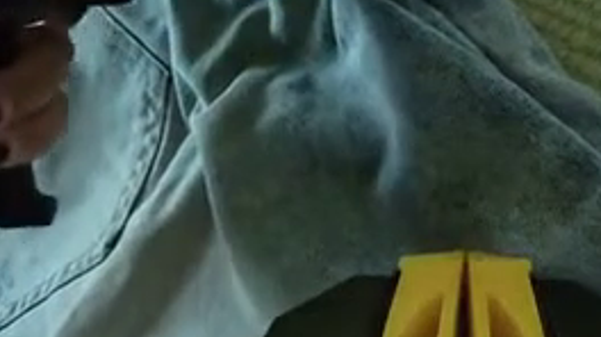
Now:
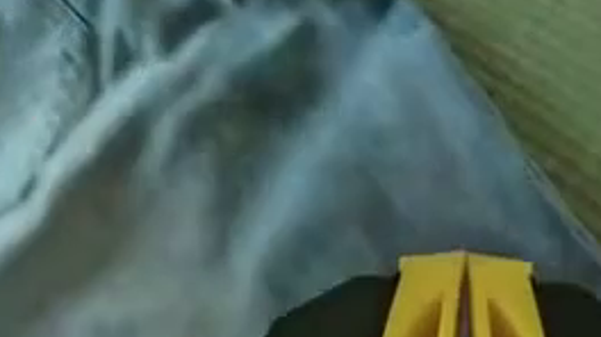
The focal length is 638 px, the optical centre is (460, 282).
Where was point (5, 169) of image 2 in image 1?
[92, 222]
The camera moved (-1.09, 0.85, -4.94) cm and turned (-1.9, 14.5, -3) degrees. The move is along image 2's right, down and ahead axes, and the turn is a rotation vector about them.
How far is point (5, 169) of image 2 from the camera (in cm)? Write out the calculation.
Same point in image 1: (92, 222)
Lens distortion: too large to triangulate
Depth ~ 28.2 cm
